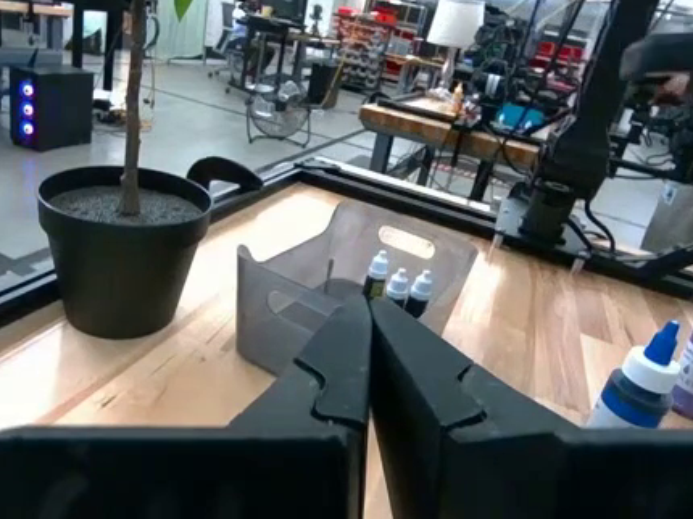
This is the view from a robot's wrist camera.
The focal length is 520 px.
Question: If the blue-capped bottle located at column 632, row 406 were pushed to the left in the image, would it end up nearer the photo's centre?
Answer: Yes

Question: To grab the blue-capped bottle located at column 632, row 406, should the gripper move toward the right or left side of the image?
Answer: Right

